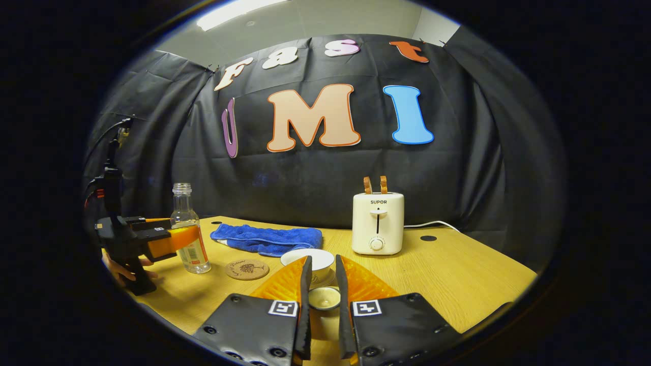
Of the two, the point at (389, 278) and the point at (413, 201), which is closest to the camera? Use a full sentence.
Checking the point at (389, 278) against the point at (413, 201), the one with less depth is the point at (389, 278).
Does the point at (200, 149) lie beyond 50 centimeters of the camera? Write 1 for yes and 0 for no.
1
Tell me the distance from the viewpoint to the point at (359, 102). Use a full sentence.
The camera is separated from the point at (359, 102) by 58.3 centimeters.
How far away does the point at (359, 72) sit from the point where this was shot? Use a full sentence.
The camera is separated from the point at (359, 72) by 57.5 centimeters.
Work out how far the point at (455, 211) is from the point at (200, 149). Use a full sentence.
distance from the point at (455, 211) to the point at (200, 149) is roughly 140.5 centimeters
